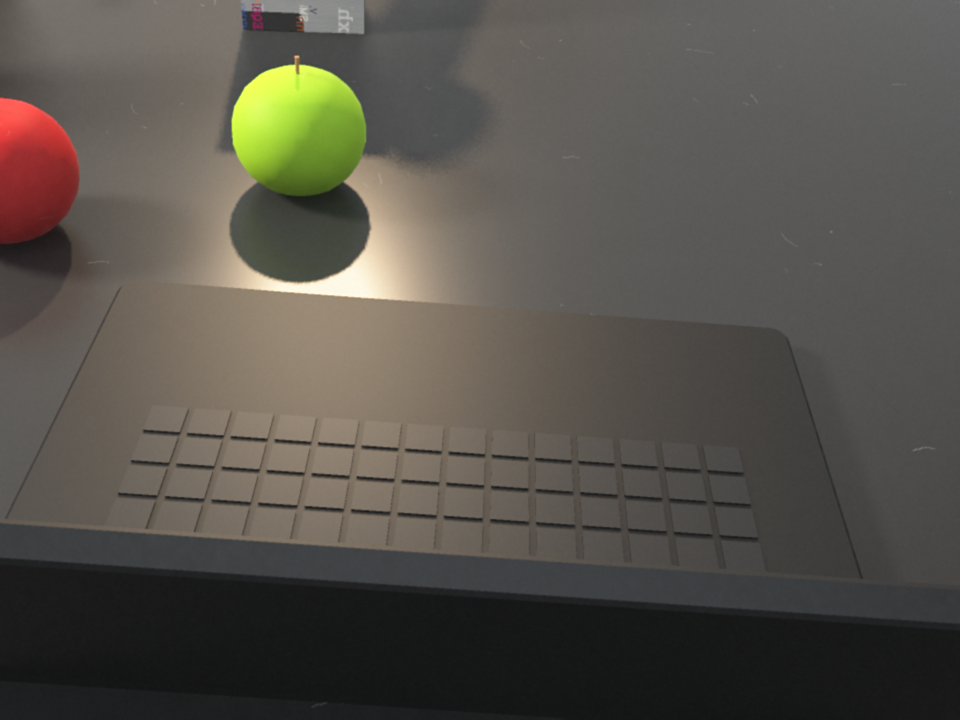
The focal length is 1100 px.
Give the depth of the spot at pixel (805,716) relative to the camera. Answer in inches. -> 13.9
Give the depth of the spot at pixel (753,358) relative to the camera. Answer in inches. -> 21.6
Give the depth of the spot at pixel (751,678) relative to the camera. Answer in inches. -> 10.7
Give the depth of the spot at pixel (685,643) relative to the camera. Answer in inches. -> 8.9
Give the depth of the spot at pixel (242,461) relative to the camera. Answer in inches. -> 18.3
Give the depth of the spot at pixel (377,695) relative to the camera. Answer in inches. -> 14.7
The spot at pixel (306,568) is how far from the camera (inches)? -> 7.6
